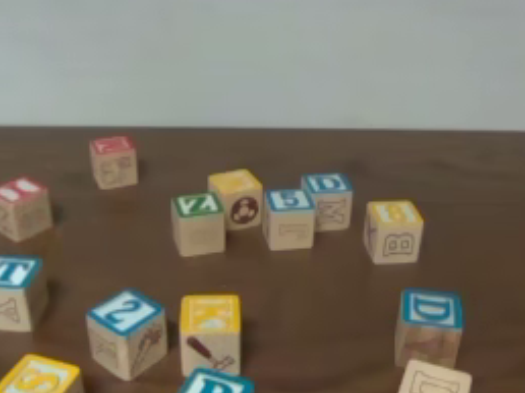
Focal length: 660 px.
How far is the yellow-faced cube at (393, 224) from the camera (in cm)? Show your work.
Physical size ≈ 4.2 cm
Edge pixels: (393, 200), (393, 263)
Apparent size = 263 - 200 = 63 px
Depth = focal length · physical size / apparent size = 660 · 4.2 / 63 = 44.0 cm
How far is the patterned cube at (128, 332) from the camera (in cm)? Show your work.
Physical size ≈ 4.3 cm
Edge pixels: (94, 356), (162, 310)
Apparent size = √((162 - 94)² + (356 - 310)²) = 82 px
Depth = focal length · physical size / apparent size = 660 · 4.3 / 82 = 34.6 cm
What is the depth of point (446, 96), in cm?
62.1
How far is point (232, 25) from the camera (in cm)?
58.2
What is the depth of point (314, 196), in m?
0.454
